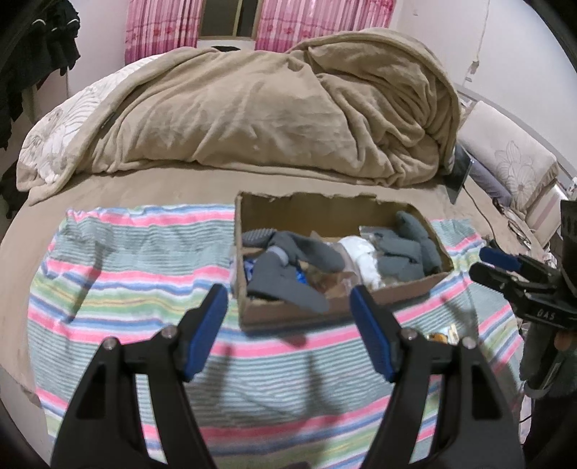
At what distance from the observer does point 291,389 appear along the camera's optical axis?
16.5cm

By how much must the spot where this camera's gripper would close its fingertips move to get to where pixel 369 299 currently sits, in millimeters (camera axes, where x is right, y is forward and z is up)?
(41, -31, 2)

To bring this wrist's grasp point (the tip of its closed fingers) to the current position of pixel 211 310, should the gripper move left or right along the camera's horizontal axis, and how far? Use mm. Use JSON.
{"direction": "left", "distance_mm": 34}

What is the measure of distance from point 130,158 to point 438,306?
59.5cm

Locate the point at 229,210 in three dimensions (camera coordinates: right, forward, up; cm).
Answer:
(-7.5, 28.2, 2.9)

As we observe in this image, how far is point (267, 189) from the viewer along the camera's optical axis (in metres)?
0.400

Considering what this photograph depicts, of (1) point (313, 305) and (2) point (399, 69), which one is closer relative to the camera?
(1) point (313, 305)

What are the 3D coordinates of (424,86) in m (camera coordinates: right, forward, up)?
(0.311, 0.346, 0.332)

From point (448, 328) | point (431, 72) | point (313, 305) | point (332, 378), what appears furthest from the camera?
point (431, 72)

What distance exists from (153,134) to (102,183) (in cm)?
14.8

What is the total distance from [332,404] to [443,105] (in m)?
0.664

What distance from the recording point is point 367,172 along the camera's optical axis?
1.555 feet

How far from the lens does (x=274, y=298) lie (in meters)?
0.161

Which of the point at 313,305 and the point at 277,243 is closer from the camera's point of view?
the point at 313,305

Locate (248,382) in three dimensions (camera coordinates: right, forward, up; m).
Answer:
(-0.034, 0.162, -0.132)

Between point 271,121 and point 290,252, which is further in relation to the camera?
point 271,121

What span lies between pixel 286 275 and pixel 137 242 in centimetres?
20.2

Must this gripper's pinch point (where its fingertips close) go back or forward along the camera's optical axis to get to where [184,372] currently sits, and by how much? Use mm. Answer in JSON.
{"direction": "back", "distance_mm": 72}

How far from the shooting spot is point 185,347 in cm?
6.8

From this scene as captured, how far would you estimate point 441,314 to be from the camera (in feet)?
0.795

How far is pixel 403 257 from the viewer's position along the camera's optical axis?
0.216 metres

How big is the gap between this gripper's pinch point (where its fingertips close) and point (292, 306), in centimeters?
4.2

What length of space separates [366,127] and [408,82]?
0.159 meters

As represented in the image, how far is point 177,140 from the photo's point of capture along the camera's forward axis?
35.1 centimetres

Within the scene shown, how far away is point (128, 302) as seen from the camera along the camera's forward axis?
18.7 cm

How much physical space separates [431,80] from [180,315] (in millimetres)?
644

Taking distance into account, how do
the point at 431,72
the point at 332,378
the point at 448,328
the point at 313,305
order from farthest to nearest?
the point at 431,72 → the point at 448,328 → the point at 332,378 → the point at 313,305
